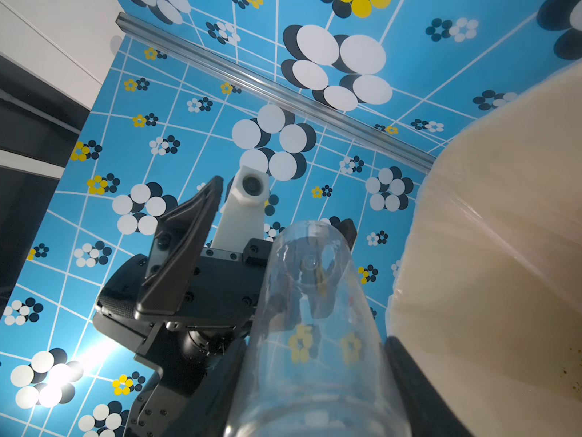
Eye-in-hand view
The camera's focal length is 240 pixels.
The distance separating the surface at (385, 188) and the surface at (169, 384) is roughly 64 cm.
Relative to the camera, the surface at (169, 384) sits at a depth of 23 cm.
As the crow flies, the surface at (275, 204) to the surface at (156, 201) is 31 cm.
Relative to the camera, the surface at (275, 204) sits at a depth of 68 cm.
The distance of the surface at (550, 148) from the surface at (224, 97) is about 69 cm.
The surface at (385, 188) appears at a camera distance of 70 cm.
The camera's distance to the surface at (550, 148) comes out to 17 cm.
